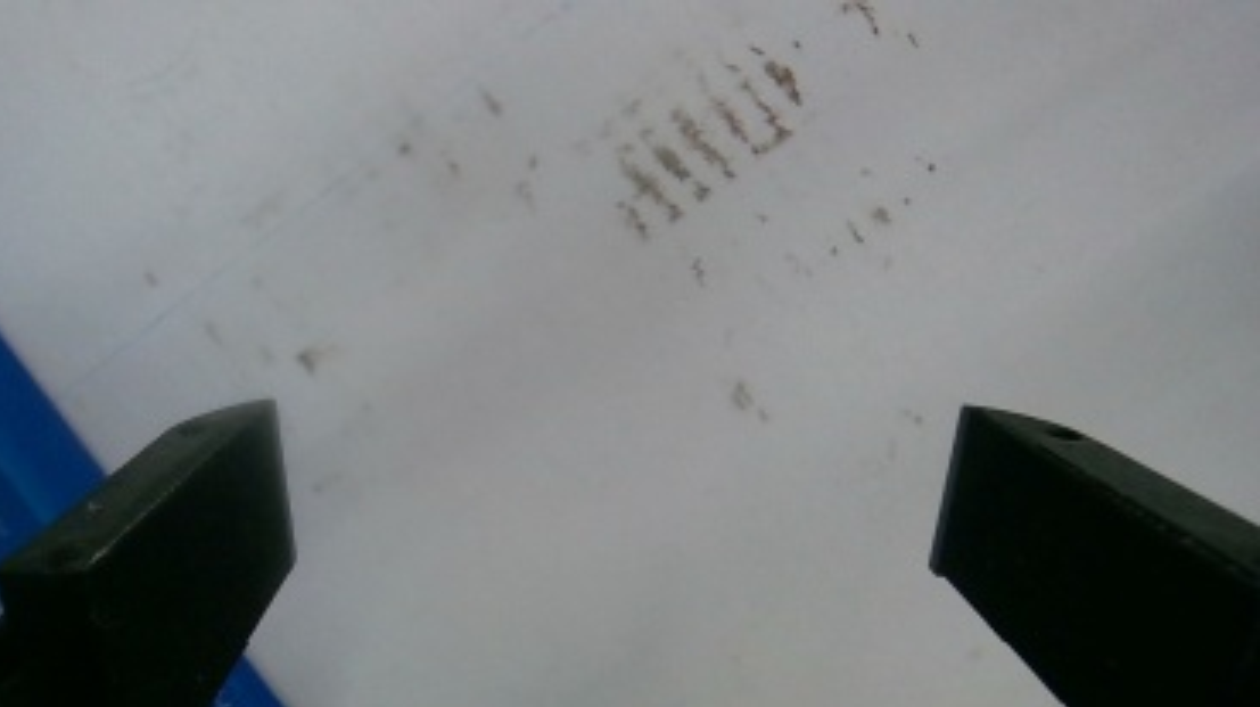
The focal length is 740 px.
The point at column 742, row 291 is 0 centimetres above the tabletop.
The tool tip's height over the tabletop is 14 centimetres.
